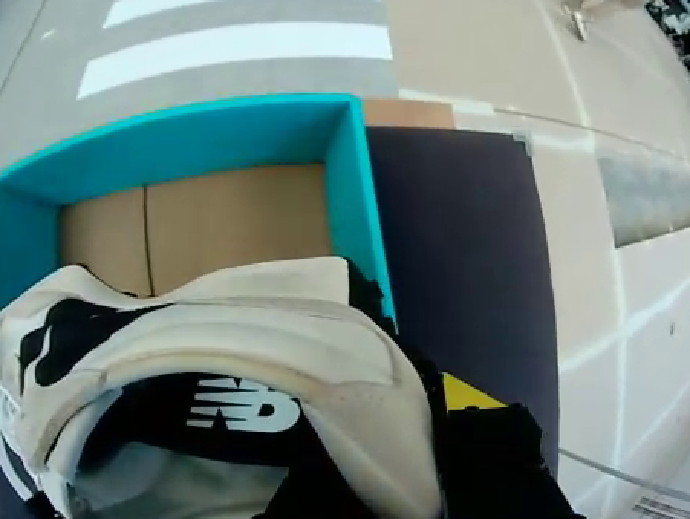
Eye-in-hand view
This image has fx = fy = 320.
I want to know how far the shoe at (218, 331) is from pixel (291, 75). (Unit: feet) 4.1 feet
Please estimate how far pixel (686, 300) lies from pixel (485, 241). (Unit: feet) 10.5 feet
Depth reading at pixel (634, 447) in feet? 4.8 feet
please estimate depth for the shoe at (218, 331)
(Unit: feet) 0.3 feet
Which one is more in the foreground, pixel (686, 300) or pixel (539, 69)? pixel (539, 69)
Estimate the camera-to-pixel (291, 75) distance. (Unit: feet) 3.6 feet
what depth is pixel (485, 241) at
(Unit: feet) 1.3 feet
